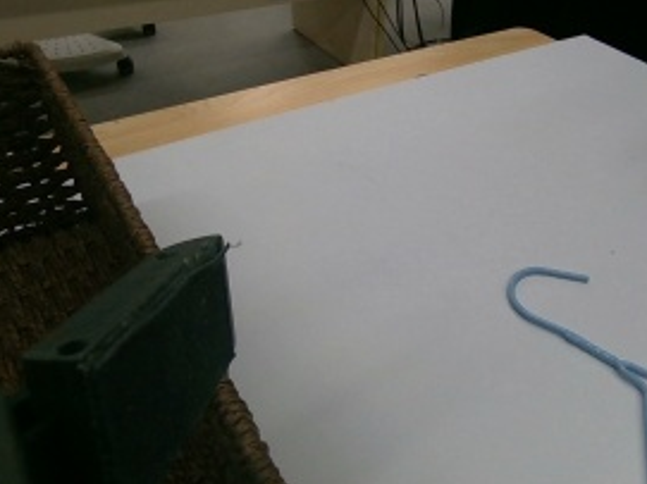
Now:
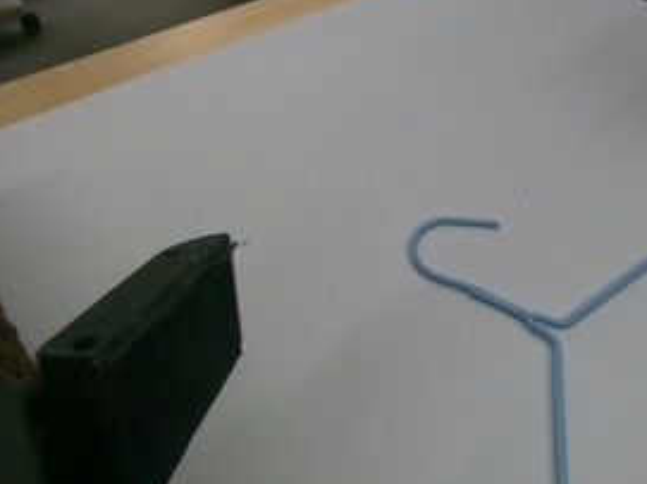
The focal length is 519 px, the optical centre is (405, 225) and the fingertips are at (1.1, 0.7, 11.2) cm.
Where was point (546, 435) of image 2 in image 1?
[640, 474]
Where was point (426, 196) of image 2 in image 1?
[520, 247]
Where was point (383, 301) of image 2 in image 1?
[485, 335]
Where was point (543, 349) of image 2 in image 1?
[634, 395]
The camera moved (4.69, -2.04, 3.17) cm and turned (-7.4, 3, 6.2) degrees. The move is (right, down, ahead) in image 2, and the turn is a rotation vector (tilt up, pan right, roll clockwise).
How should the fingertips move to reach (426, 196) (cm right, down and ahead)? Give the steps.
Match in image 1: (520, 247)
Lens distortion: small
Corrected for the turn = (520, 247) rotated by (7.4, -3, -6.2) degrees = (490, 169)
Shift in x = 490 - 426 = 64 px
Pixels from centre = 490 - 405 = 85 px
Depth = (focal length × move right - pixels from centre × move ahead) / shift = (519 × 4.69 - 85 × 3.17) / 64 = (2434.11 - 269.45) / 64 = 2164.66 / 64 = 33.8 cm
Right of the camera = (x - centre x) × depth / focal length = (426 - 405) × 33.8 / 519 = 1.4 cm
Down from the camera = (y - centre y) × depth / focal length = (196 - 225) × 33.8 / 519 = -1.9 cm
Offset = (right, down, depth) - fingertips = (1.4, -1.9, 33.8) - (1.1, 0.7, 11.2) = (0.3, -2.6, 22.6) cm
Between the fingers? no
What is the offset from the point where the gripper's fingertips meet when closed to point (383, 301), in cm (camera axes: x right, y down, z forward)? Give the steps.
Match in image 1: (485, 335)
Lens distortion: small
Corrected for the turn = (485, 335) rotated by (7.4, -3, -6.2) degrees = (464, 259)
Shift in x = 464 - 383 = 81 px
Pixels from centre = 464 - 405 = 59 px
Depth = (focal length × move right - pixels from centre × move ahead) / shift = (519 × 4.69 - 59 × 3.17) / 81 = (2434.11 - 187.03) / 81 = 2247.08 / 81 = 27.7 cm
Right of the camera = (x - centre x) × depth / focal length = (383 - 405) × 27.7 / 519 = -1.2 cm
Down from the camera = (y - centre y) × depth / focal length = (301 - 225) × 27.7 / 519 = 4.1 cm
Offset = (right, down, depth) - fingertips = (-1.2, 4.1, 27.7) - (1.1, 0.7, 11.2) = (-2.3, 3.4, 16.5) cm
Between the fingers? no
